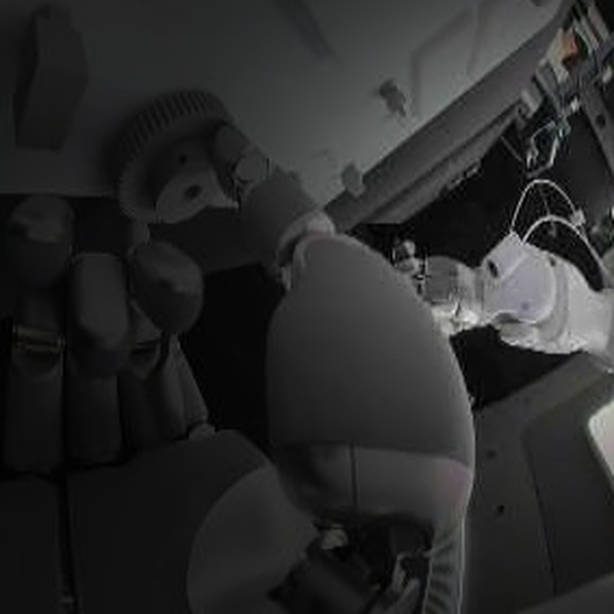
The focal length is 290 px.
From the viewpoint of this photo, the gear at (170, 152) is 97 mm away.
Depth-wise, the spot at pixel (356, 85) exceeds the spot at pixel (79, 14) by 120 mm.
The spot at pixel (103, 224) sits 143 mm from the camera.
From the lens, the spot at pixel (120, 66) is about 65 mm away.
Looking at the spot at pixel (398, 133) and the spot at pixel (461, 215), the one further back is the spot at pixel (461, 215).
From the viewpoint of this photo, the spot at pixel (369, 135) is 253 mm away.
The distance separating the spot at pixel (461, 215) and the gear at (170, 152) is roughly 2763 mm.
